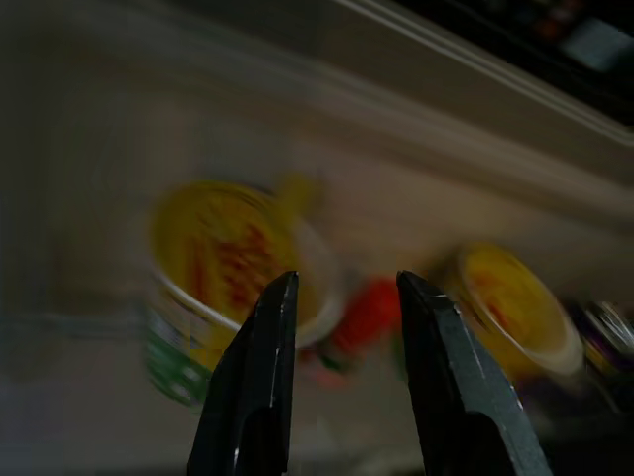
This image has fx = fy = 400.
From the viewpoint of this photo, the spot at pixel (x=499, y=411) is 6 cm away.
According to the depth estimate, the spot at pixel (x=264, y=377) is 7 cm from the camera.
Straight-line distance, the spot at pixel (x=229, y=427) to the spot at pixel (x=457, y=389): 4 cm.
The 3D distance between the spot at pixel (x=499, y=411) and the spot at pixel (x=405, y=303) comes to 4 cm.
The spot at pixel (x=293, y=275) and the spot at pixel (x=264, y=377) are 4 cm apart.
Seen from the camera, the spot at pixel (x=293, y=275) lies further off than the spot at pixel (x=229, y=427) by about 4 cm.
